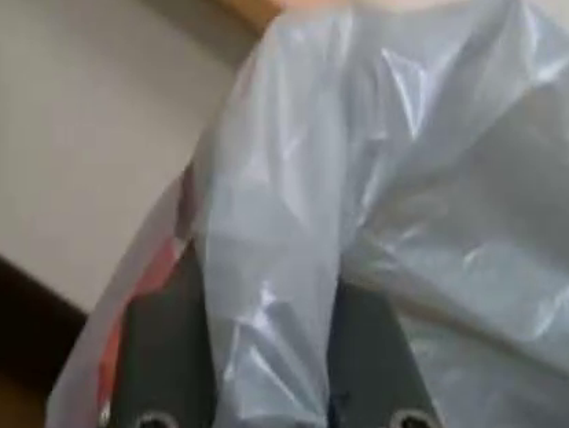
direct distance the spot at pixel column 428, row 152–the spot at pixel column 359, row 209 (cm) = 1.5
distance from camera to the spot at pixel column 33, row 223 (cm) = 33.9
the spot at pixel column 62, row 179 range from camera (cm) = 33.2
